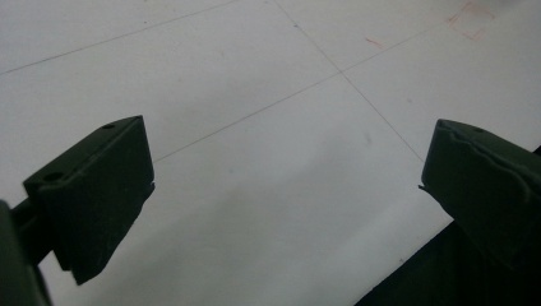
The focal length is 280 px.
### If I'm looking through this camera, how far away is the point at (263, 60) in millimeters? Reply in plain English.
The point at (263, 60) lies at roughly 181 millimeters from the camera.

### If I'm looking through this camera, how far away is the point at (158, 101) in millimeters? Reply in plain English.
The point at (158, 101) lies at roughly 159 millimeters from the camera.

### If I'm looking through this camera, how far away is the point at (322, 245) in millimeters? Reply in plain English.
The point at (322, 245) lies at roughly 133 millimeters from the camera.

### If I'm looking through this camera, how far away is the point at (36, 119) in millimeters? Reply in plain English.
The point at (36, 119) lies at roughly 146 millimeters from the camera.

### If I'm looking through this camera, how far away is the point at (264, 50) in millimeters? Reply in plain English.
The point at (264, 50) lies at roughly 186 millimeters from the camera.

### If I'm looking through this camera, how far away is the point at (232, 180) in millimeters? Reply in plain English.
The point at (232, 180) lies at roughly 143 millimeters from the camera.

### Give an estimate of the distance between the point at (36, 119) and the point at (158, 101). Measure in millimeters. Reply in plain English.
The 3D distance between the point at (36, 119) and the point at (158, 101) comes to 63 millimeters.

